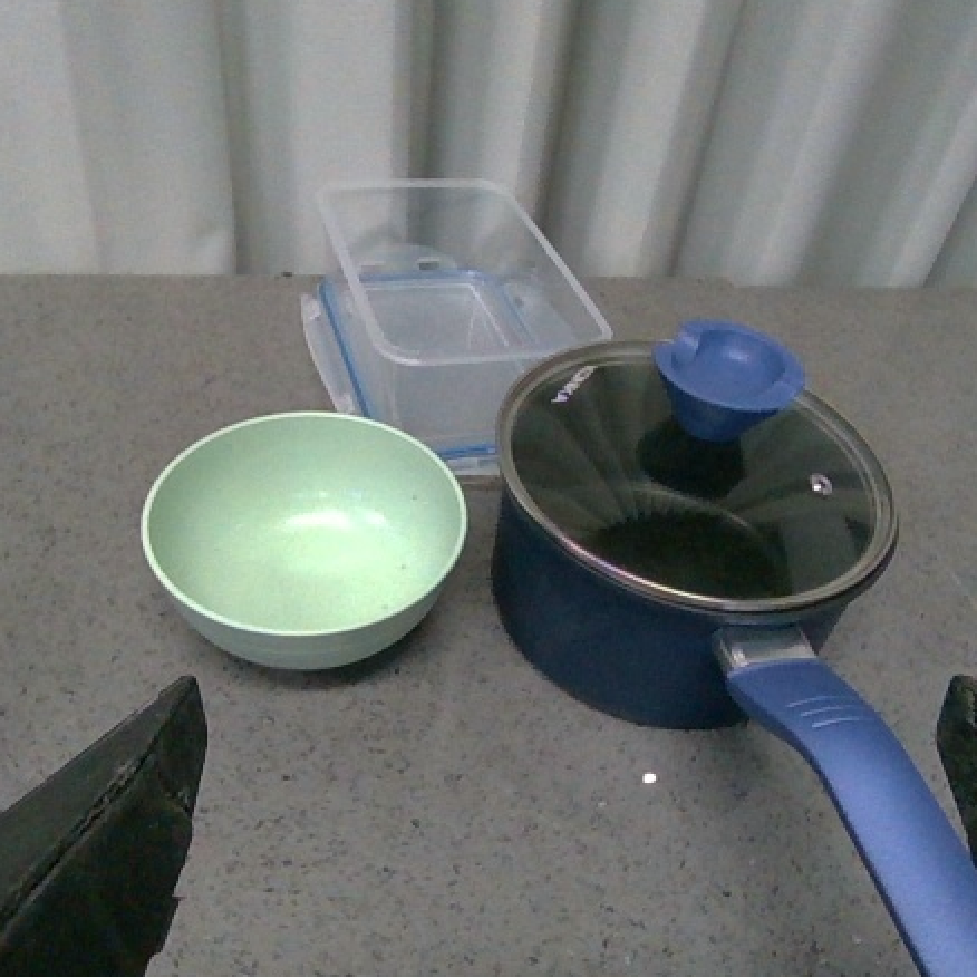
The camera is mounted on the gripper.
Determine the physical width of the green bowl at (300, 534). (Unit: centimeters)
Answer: Approximately 12.9cm
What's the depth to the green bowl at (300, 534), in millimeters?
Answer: Approximately 425mm
